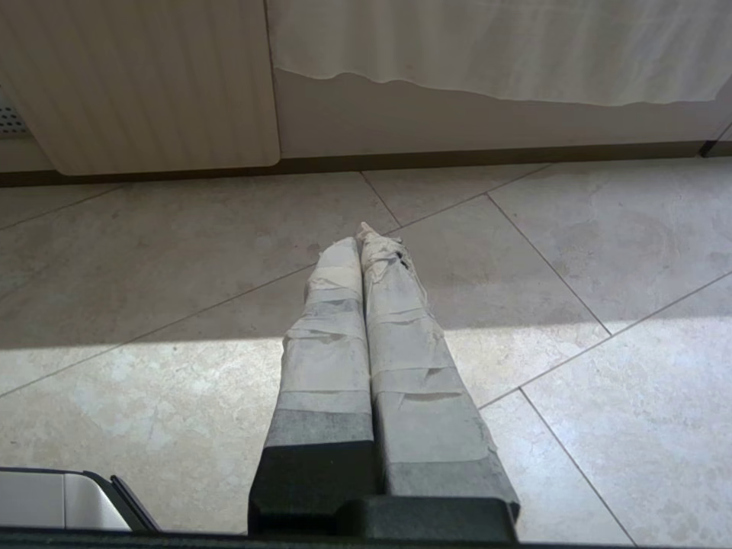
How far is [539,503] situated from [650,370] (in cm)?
27.7

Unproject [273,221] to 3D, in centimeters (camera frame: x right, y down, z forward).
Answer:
(-17.1, -9.6, 88.0)

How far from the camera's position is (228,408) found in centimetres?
69.1

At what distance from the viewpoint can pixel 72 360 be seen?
2.344ft

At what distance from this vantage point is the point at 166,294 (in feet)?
2.577

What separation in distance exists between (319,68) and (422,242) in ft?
1.104

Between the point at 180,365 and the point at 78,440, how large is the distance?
172mm

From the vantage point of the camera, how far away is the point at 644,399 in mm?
743

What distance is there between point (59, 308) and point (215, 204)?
32.1cm

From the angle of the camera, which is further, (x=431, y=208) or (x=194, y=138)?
(x=431, y=208)

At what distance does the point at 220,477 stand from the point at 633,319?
67.4 centimetres

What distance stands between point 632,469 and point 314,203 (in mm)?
641

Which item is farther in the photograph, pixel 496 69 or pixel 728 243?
pixel 728 243

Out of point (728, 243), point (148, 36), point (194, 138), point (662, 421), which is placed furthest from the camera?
point (728, 243)

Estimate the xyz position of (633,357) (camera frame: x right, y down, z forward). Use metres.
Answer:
(0.404, 0.126, 0.778)

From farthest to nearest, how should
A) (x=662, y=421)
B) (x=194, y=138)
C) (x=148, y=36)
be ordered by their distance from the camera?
(x=194, y=138)
(x=662, y=421)
(x=148, y=36)

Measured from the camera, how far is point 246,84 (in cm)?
73.9

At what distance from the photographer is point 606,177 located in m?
0.977

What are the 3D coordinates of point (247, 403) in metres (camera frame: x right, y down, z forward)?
(-0.174, 0.188, 0.695)

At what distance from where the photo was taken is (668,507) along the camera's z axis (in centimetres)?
66.5

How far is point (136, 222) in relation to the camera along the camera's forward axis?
0.864m

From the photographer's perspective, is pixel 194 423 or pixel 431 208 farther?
pixel 431 208

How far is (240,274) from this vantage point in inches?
32.02
